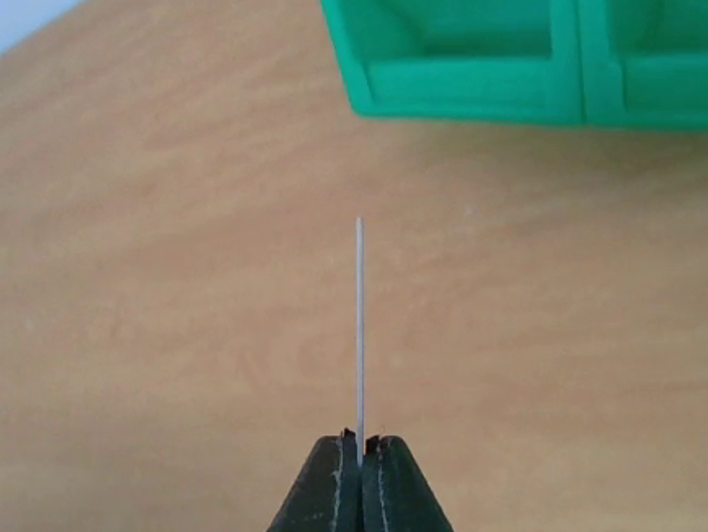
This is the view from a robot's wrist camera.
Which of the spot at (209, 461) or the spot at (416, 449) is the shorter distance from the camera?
The spot at (416, 449).
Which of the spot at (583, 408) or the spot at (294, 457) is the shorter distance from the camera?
The spot at (583, 408).
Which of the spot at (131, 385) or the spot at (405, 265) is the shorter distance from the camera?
The spot at (405, 265).
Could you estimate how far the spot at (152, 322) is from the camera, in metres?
Approx. 0.417 m.
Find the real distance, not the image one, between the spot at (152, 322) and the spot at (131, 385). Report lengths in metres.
Approx. 0.042 m.
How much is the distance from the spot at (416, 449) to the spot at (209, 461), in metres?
Approx. 0.130 m.
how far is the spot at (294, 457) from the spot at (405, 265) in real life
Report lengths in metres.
Approx. 0.113 m.
